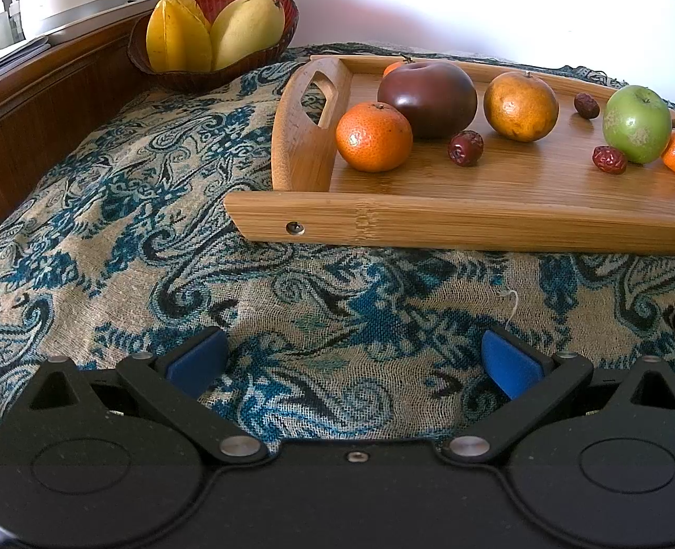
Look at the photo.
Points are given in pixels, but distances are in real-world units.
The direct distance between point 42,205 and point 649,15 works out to 92 centimetres.
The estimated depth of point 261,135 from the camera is 26 centimetres.
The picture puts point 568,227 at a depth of 16 centimetres.
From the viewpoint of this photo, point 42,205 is 25 centimetres away.
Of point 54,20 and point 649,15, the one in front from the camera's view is point 54,20.
